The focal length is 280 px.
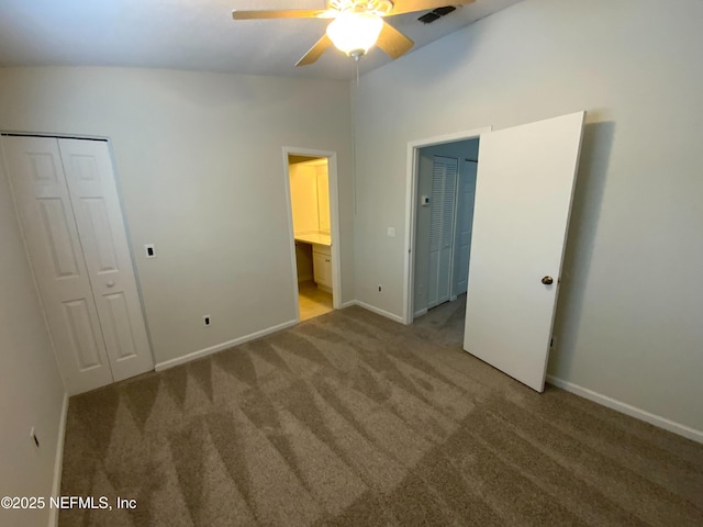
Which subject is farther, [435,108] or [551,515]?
[435,108]

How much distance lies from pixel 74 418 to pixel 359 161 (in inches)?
139

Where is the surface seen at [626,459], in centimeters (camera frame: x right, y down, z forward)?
(160, 114, 162)

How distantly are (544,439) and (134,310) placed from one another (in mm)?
3278

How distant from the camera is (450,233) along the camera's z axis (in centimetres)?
378

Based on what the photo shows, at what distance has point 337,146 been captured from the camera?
3363mm

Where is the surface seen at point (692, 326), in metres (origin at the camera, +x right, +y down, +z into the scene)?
(2.04, 0.38, 1.66)

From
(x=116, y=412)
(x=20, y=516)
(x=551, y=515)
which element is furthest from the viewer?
(x=116, y=412)

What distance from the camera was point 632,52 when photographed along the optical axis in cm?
164

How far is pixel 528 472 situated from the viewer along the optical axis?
5.10 feet

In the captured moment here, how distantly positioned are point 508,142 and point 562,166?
0.45m

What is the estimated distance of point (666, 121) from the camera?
5.24 feet

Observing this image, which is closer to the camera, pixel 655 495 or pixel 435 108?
pixel 655 495

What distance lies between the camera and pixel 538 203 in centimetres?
199

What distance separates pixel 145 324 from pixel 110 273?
0.52 meters

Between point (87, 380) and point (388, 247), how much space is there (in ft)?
10.2

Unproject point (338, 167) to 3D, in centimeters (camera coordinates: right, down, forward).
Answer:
(-16, -118, 342)

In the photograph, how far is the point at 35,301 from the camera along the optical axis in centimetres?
196

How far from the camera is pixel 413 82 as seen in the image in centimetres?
276

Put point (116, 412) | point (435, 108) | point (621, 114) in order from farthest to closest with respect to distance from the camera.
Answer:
point (435, 108) > point (116, 412) > point (621, 114)

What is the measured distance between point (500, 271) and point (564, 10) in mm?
1813

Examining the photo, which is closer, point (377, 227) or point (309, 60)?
point (309, 60)

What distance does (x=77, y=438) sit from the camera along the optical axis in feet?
6.07
